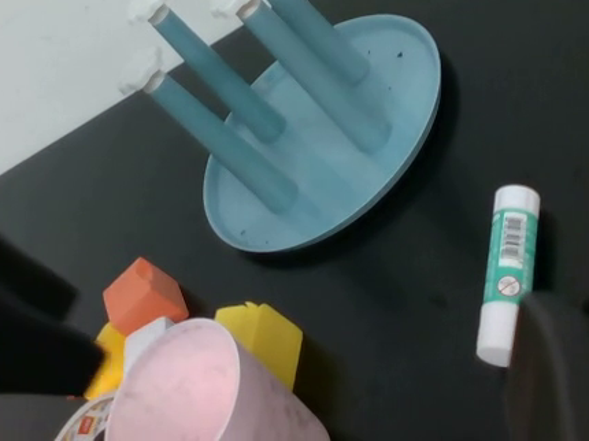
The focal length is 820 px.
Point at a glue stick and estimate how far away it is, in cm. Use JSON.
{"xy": [515, 202], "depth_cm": 35.9}
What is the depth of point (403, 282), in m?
0.390
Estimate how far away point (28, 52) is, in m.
0.732
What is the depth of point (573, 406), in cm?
8.4
